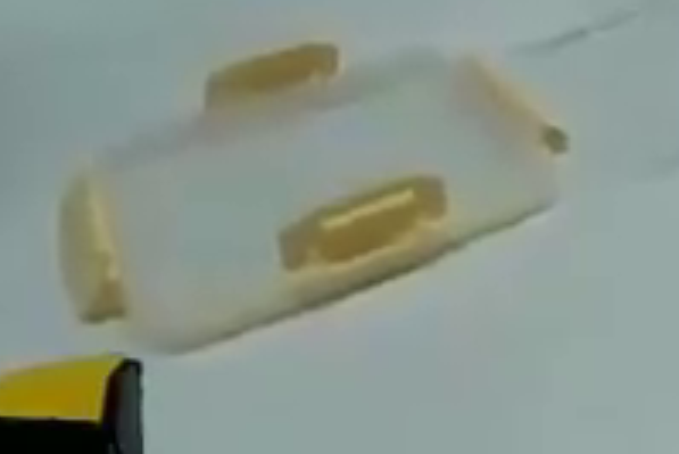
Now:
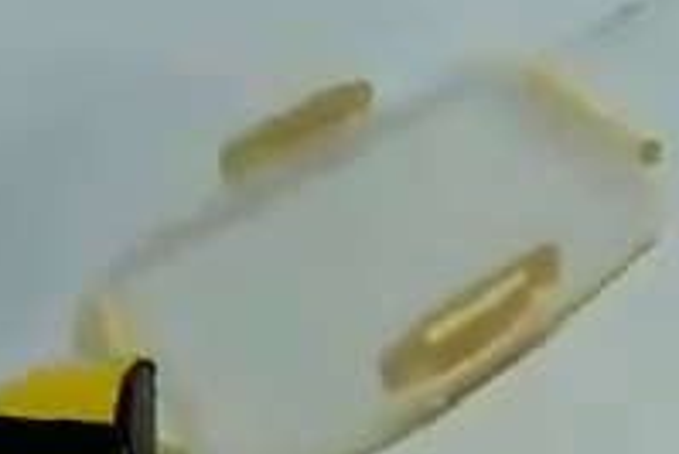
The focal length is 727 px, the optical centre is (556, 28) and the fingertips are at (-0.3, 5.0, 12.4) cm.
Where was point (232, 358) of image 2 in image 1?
[174, 235]
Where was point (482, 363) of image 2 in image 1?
[369, 263]
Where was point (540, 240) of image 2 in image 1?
[431, 173]
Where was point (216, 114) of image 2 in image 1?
[210, 51]
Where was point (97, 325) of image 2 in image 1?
[80, 201]
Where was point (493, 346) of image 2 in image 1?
[379, 250]
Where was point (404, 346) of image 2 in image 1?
[301, 228]
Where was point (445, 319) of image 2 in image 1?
[339, 214]
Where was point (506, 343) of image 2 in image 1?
[391, 251]
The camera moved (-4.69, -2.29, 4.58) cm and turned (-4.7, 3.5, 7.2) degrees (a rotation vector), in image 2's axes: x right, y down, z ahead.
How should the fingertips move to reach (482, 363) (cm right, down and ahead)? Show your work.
Match in image 1: (369, 263)
Lens distortion: large, but it has little effect on this depth
Corrected for the turn = (369, 263) rotated by (4.7, -3.5, -7.2) degrees = (353, 226)
Disparity in y = 226 − 363 = -137 px
Pixels from centre = 226 − 28 = 198 px
Depth = (focal length × move down − pixels from centre × move ahead) / disparity = (727 × (-2.29) − 198 × 4.58) / (-137) = (-1664.83 − 906.84) / (-137) = -2571.67 / (-137) = 18.8 cm
Right of the camera ≈ -2.1 cm
Down from the camera ≈ 9.4 cm
Offset = (right, down, depth) − fingertips = (-2.1, 9.4, 18.8) − (-0.3, 5.0, 12.4) = (-1.8, 4.4, 6.4) cm
Would closing now pinch that exact spot? no
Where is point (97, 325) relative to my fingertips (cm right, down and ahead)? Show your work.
Match in image 1: (80, 201)
Lens distortion: too large to triangulate
Depth by eye ≈ 18.5 cm
Right of the camera ≈ -14.8 cm
Down from the camera ≈ 9.6 cm
Offset = (right, down, depth) − fingertips = (-14.8, 9.6, 18.5) − (-0.3, 5.0, 12.4) = (-14.5, 4.6, 6.1) cm
Would closing now pinch that exact spot? no
